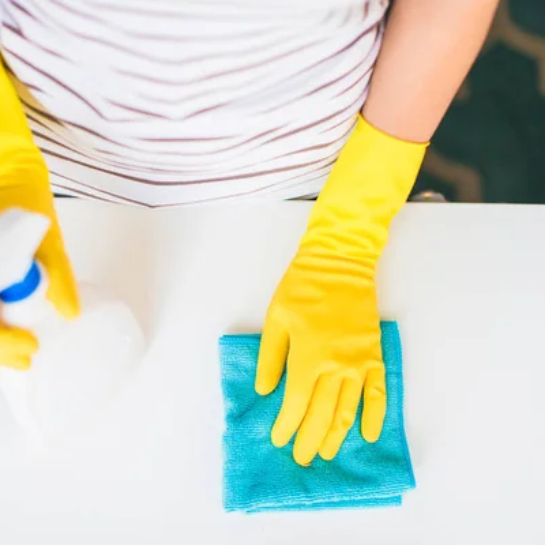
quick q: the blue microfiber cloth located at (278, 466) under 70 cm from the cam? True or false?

False.

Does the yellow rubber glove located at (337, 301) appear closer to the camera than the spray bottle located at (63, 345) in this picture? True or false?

False.

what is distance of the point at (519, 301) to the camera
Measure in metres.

Roughly 0.979 m.

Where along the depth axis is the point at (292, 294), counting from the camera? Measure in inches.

Roughly 38.0 in.

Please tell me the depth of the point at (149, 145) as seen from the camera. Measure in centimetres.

Roughly 99.8 cm.

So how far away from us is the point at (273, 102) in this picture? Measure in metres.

Roughly 0.967 m.

